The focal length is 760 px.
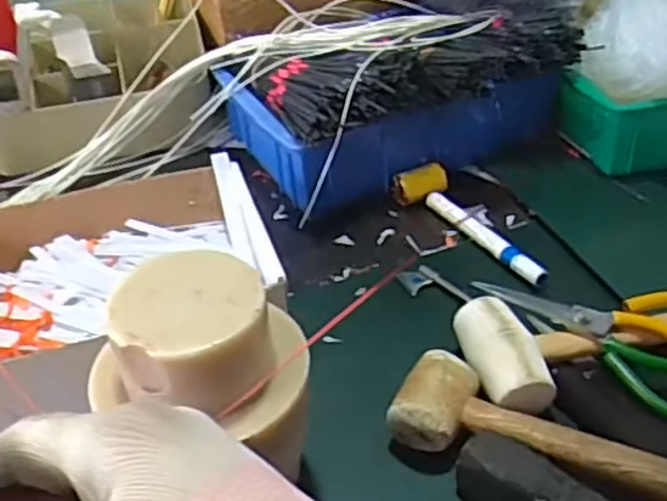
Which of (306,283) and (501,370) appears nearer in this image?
(501,370)

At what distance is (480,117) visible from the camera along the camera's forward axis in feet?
2.36

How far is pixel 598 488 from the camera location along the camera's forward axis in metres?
0.42

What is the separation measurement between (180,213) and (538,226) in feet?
1.01

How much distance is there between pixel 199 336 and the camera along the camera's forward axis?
0.35 meters

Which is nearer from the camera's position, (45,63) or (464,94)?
(464,94)

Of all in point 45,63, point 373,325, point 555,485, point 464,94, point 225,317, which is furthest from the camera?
point 45,63

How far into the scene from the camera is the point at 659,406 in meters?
0.46

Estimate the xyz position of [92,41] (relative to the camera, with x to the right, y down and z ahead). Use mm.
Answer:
(-251, -217, 796)

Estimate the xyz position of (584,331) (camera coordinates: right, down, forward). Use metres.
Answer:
(0.169, 0.054, 0.505)

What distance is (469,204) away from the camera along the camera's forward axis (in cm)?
69.1

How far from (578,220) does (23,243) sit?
48.6 centimetres

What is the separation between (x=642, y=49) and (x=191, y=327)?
1.677 feet

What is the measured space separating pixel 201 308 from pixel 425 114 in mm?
370

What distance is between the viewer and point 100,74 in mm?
759

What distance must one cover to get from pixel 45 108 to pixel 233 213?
0.28m

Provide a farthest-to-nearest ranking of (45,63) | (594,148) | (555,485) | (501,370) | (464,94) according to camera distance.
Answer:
(45,63) > (594,148) > (464,94) > (501,370) > (555,485)

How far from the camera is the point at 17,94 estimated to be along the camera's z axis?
725mm

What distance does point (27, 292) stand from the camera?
1.773 ft

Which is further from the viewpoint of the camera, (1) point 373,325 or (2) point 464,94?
(2) point 464,94

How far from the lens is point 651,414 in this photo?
1.517 feet

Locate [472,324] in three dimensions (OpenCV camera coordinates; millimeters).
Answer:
(93, 49, 506)

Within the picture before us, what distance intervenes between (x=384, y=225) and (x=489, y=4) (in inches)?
9.73
